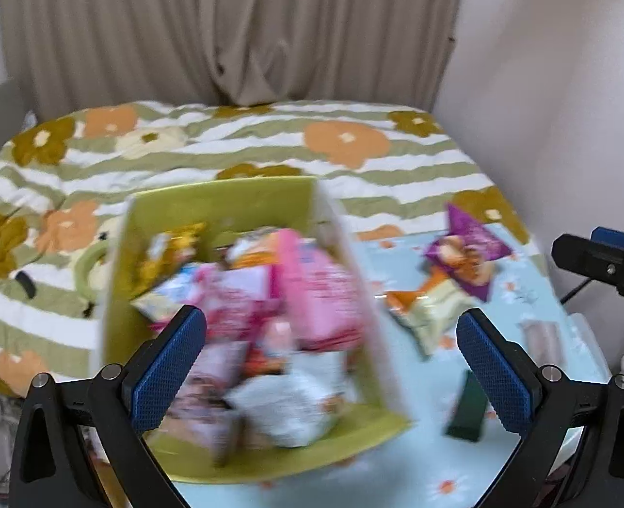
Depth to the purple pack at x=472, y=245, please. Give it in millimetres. About 384 mm.
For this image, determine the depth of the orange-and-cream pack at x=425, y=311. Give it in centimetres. I'd estimate 34.7 cm.
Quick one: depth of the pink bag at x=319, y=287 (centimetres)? 26.3 cm or so.
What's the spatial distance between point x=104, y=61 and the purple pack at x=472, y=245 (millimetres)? That's roughly 1307 mm.
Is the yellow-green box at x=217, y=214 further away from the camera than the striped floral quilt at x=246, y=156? no
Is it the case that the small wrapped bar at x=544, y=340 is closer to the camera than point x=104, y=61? yes
